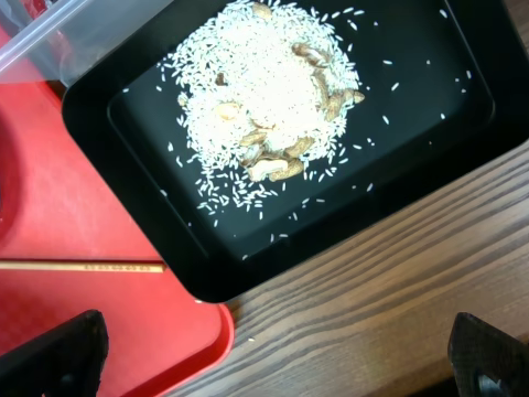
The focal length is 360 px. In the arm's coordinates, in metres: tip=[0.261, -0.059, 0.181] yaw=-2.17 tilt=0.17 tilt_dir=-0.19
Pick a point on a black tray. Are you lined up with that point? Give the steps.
Black tray: at (429, 149)
Going straight down, the gripper lands at: (296, 178)
Error right in the image ≈ 0.097 m
Error up in the image ≈ 0.025 m
Image right, in the arm's axes = (cos(yaw), sin(yaw)) = (cos(-2.17), sin(-2.17)) = (-0.564, -0.826)
Image up, in the arm's axes = (-sin(yaw), cos(yaw)) = (0.826, -0.564)
Move = error right × image right + error up × image up = 0.097 × (-0.564, -0.826) + 0.025 × (0.826, -0.564) = (-0.034, -0.094) m
Target = tip + move = (0.261, -0.059) + (-0.034, -0.094) = (0.227, -0.153) m
Distance to move = √((-0.034)² + (-0.094)²) = 0.100 m
Lined up (within 0.02 m)? 0.100 ≥ 0.02, so no
